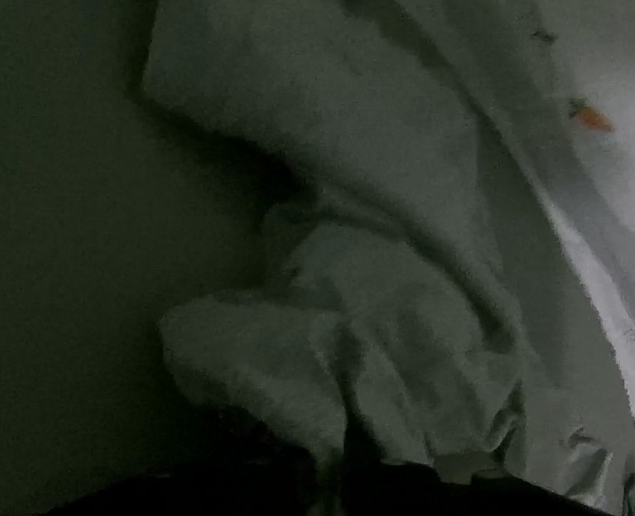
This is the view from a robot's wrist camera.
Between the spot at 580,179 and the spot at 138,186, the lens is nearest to the spot at 138,186.
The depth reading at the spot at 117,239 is 20.9 cm.
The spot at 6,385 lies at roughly 15.4 cm from the camera.
